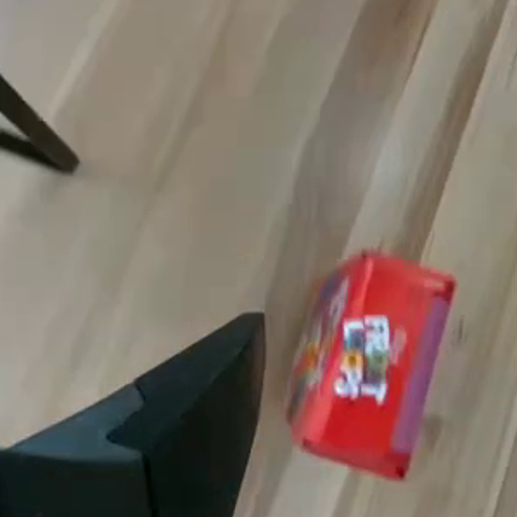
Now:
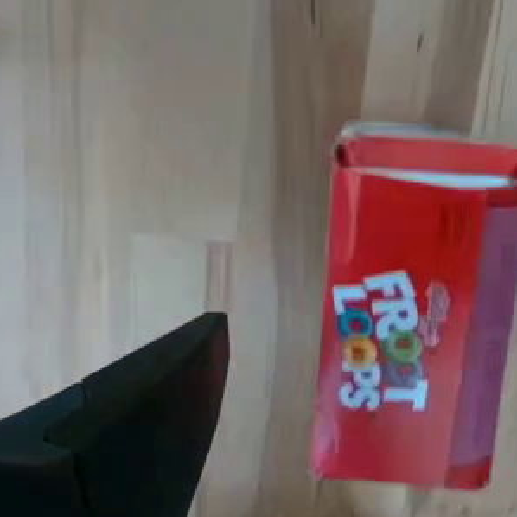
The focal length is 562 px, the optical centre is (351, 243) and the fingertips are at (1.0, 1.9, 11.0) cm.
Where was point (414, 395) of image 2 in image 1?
[378, 392]
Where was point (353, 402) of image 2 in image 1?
[343, 391]
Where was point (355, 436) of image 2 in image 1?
[338, 416]
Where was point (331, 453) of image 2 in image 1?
[321, 426]
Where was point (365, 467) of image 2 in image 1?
[339, 438]
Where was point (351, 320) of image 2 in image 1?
[353, 339]
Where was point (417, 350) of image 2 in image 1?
[385, 365]
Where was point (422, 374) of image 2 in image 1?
[385, 380]
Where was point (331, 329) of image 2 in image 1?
[339, 344]
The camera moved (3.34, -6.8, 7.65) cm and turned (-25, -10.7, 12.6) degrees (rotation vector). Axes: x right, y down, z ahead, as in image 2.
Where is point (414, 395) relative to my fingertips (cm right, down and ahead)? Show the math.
Match in image 1: (378, 392)
Lens distortion: small
With the camera's turn undone = (378, 392) rotated by (25, 10.7, -12.6) degrees = (490, 123)
Disparity in y = 123 − 395 = -272 px
Pixels from centre = 123 − 243 = -120 px
Depth = (focal length × move down − pixels from centre × move ahead) ÷ disparity = (562 × (-6.8) − (-120) × 7.65) ÷ (-272) = (-3821.6 − (-918)) ÷ (-272) = -2903.6 ÷ (-272) = 10.7 cm
Right of the camera = (x − centre x) × depth ÷ focal length = (414 − 351) × 10.7 ÷ 562 = 1.2 cm
Down from the camera = (y − centre y) × depth ÷ focal length = (395 − 243) × 10.7 ÷ 562 = 2.9 cm
Offset = (right, down, depth) − fingertips = (1.2, 2.9, 10.7) − (1.0, 1.9, 11.0) = (0.2, 1.0, -0.3) cm
Between the fingers? yes
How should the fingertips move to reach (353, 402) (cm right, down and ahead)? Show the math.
Match in image 1: (343, 391)
Lens distortion: small
With the camera's turn undone = (343, 391) rotated by (25, 10.7, -12.6) degrees = (454, 129)
Disparity in y = 129 − 402 = -273 px
Pixels from centre = 129 − 243 = -114 px
Depth = (focal length × move down − pixels from centre × move ahead) ÷ disparity = (562 × (-6.8) − (-114) × 7.65) ÷ (-273) = (-3821.6 − (-872.1)) ÷ (-273) = -2949.5 ÷ (-273) = 10.8 cm
Right of the camera = (x − centre x) × depth ÷ focal length = (353 − 351) × 10.8 ÷ 562 = 0.0 cm
Down from the camera = (y − centre y) × depth ÷ focal length = (402 − 243) × 10.8 ÷ 562 = 3.1 cm
Offset = (right, down, depth) − fingertips = (0.0, 3.1, 10.8) − (1.0, 1.9, 11.0) = (-1.0, 1.2, -0.2) cm
Between the fingers? maybe
